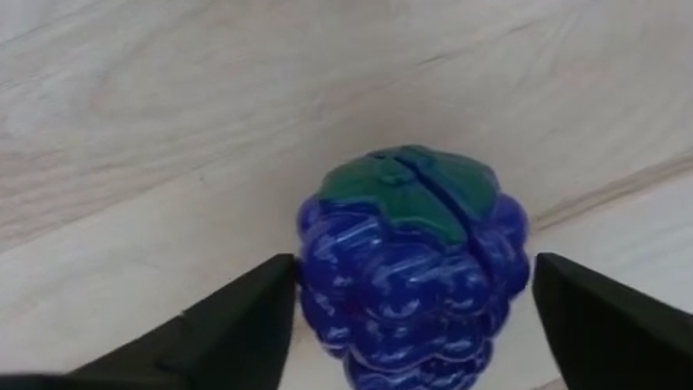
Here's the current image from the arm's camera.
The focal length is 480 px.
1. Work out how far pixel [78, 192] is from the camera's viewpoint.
0.125m.
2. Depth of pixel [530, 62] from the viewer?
0.117m.
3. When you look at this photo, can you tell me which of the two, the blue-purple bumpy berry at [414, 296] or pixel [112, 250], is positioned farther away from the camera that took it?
Pixel [112, 250].
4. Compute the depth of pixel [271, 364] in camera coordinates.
0.088m.
